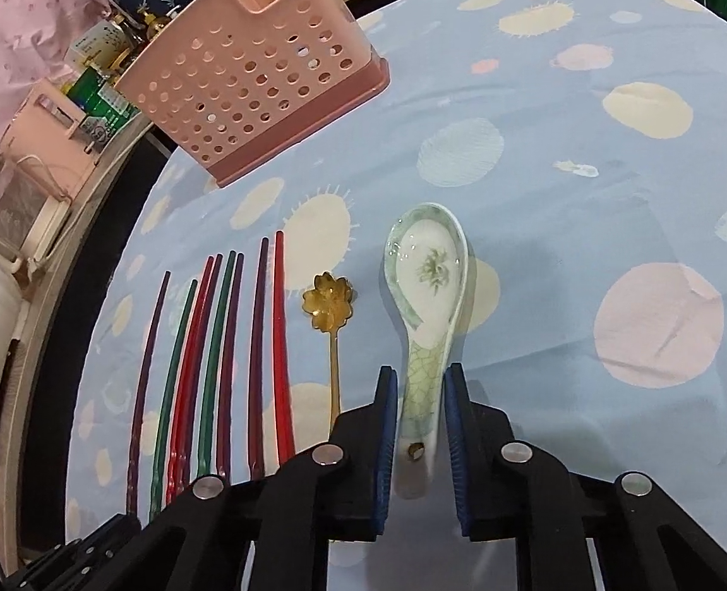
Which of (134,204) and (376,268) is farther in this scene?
(134,204)

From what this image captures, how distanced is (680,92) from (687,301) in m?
0.124

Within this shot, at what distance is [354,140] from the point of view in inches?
9.85

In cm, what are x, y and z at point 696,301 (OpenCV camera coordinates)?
(11.2, 0.3, 9.7)

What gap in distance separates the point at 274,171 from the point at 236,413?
0.187 metres

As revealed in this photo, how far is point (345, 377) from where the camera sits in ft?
0.550

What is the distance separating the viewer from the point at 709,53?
0.422 feet

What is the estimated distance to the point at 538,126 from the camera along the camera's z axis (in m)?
0.170

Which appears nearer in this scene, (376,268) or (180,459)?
(376,268)

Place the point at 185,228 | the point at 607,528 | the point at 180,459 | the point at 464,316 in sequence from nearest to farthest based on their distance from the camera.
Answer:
the point at 607,528
the point at 464,316
the point at 180,459
the point at 185,228

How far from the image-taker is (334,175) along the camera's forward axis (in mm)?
241

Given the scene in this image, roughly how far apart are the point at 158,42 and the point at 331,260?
0.215 metres

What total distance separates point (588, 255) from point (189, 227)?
0.333 meters

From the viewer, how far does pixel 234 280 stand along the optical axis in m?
0.250

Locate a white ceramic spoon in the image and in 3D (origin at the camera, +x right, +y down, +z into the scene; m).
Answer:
(429,293), at (0.026, -0.001, 0.156)

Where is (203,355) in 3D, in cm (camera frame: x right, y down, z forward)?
(-10.3, 3.8, 23.5)

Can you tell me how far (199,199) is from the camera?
0.362 meters

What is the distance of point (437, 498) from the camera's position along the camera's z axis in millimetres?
123
